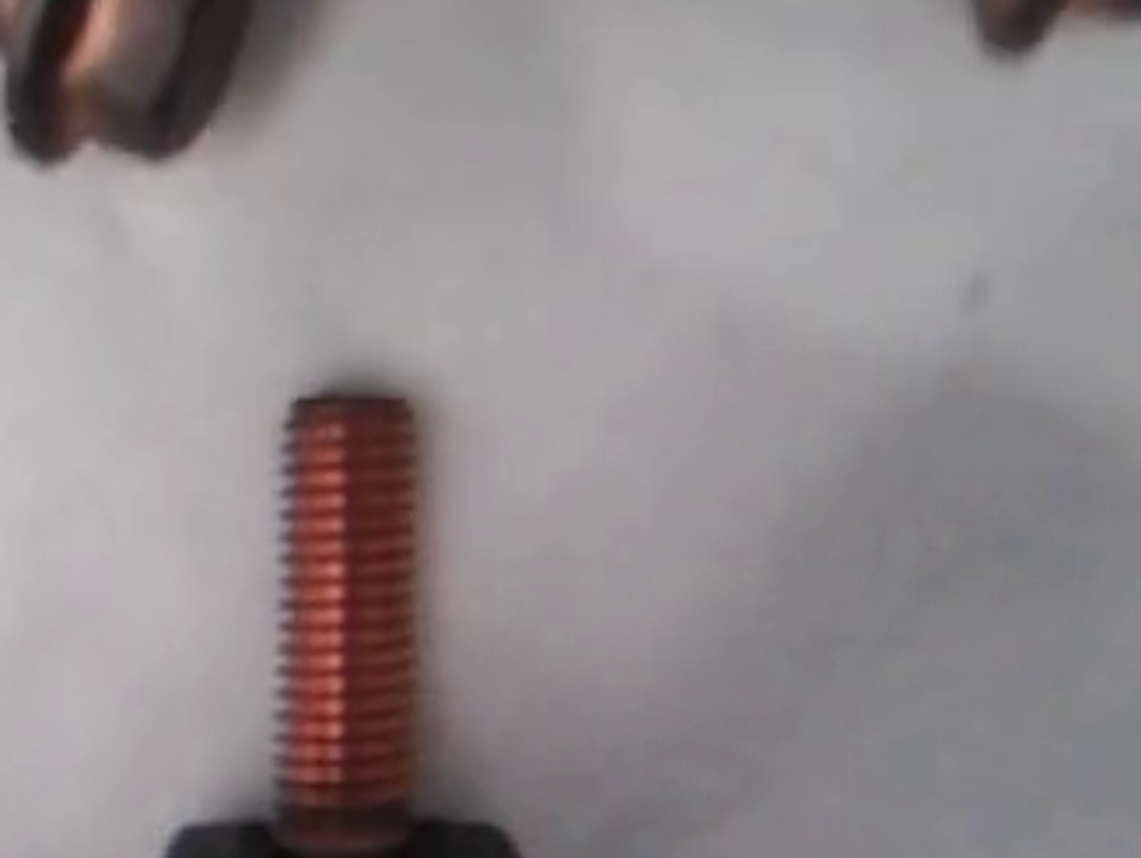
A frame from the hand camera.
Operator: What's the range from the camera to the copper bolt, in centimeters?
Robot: Around 11.1 cm.
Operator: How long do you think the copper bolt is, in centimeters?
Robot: My estimate is 2.8 cm.
